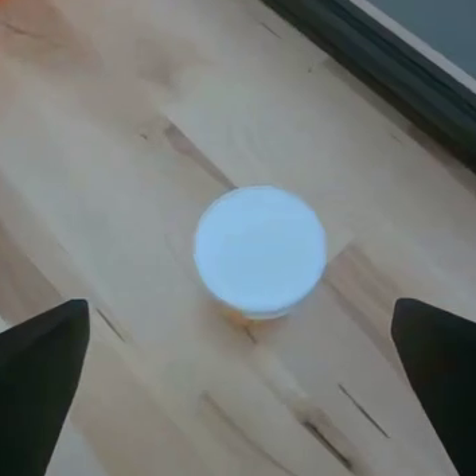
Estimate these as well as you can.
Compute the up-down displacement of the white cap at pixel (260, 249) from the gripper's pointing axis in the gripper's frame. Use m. up by 0.001 m
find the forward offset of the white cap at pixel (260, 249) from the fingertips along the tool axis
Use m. around 0.041 m
